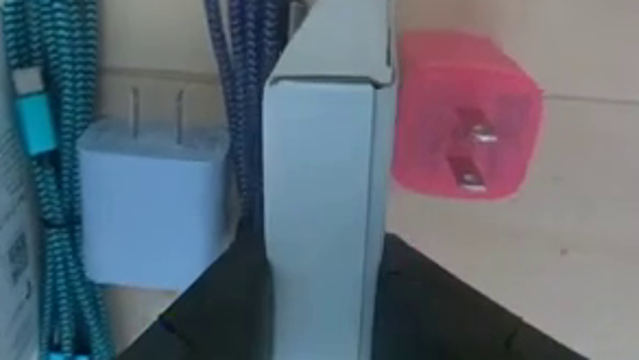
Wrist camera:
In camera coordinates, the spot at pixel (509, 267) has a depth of 9.3 in.
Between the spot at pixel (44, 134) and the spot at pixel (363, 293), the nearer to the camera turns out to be the spot at pixel (363, 293).
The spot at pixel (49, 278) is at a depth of 8.7 in.
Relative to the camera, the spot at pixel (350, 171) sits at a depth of 3.5 in.
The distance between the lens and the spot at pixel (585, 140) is 8.5 in.
